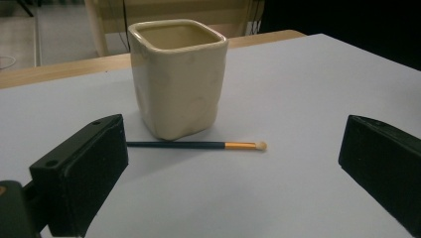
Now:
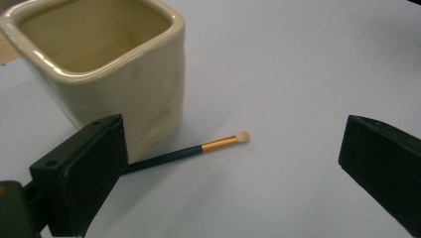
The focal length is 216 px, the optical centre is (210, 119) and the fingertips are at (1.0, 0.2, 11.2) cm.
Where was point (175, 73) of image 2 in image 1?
[215, 72]
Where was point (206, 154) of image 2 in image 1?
[227, 151]
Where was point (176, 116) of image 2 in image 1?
[210, 114]
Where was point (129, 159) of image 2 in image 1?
[168, 133]
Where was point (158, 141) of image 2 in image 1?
[192, 130]
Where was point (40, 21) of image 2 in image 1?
[147, 32]
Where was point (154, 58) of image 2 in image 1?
[205, 54]
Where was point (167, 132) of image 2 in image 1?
[201, 125]
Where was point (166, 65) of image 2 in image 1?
[211, 63]
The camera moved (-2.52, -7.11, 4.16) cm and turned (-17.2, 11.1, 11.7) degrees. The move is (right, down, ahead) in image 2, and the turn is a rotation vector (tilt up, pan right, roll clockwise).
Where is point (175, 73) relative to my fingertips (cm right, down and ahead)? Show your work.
Same point in image 1: (215, 72)
Lens distortion: small
With the camera's turn undone = (215, 72) rotated by (17.2, -11.1, -11.7) degrees = (152, 0)
Shift in y = 0 - 73 = -73 px
Pixels from centre = 0 - 119 = -119 px
Depth = (focal length * move down - pixels from centre * move ahead) / shift = (216 * (-7.11) - (-119) * 4.16) / (-73) = (-1535.76 - (-495.04)) / (-73) = -1040.72 / (-73) = 14.3 cm
Right of the camera = (x - centre x) * depth / focal length = (175 - 210) * 14.3 / 216 = -2.3 cm
Down from the camera = (y - centre y) * depth / focal length = (73 - 119) * 14.3 / 216 = -3.0 cm
Offset = (right, down, depth) - fingertips = (-2.3, -3.0, 14.3) - (1.0, 0.2, 11.2) = (-3.3, -3.2, 3.1) cm
Would closing now pinch that exact spot? no
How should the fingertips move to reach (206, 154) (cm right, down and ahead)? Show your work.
Same point in image 1: (227, 151)
Lens distortion: small
With the camera's turn undone = (227, 151) rotated by (17.2, -11.1, -11.7) degrees = (184, 86)
Shift in y = 86 - 154 = -68 px
Pixels from centre = 86 - 119 = -33 px
Depth = (focal length * move down - pixels from centre * move ahead) / shift = (216 * (-7.11) - (-33) * 4.16) / (-68) = (-1535.76 - (-137.28)) / (-68) = -1398.48 / (-68) = 20.6 cm
Right of the camera = (x - centre x) * depth / focal length = (206 - 210) * 20.6 / 216 = -0.4 cm
Down from the camera = (y - centre y) * depth / focal length = (154 - 119) * 20.6 / 216 = 3.3 cm
Offset = (right, down, depth) - fingertips = (-0.4, 3.3, 20.6) - (1.0, 0.2, 11.2) = (-1.4, 3.1, 9.4) cm
Would closing now pinch that exact spot? no
